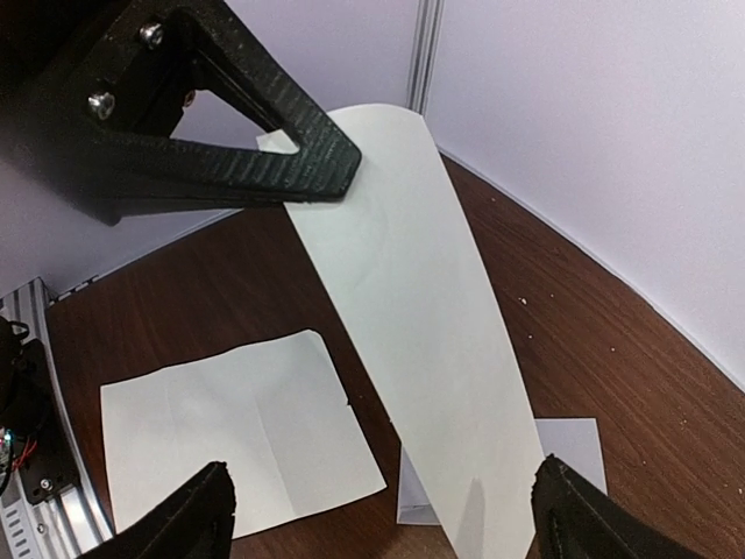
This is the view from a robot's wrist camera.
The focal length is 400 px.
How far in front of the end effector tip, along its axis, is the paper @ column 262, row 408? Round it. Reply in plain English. The paper @ column 262, row 408 lies ahead of the gripper tips, along the gripper axis, by 8 in.
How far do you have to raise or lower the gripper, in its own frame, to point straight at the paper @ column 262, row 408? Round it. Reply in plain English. The up/down offset of the paper @ column 262, row 408 from the tool axis, in the tool frame, is 7 in down.
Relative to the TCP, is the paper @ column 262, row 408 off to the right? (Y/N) N
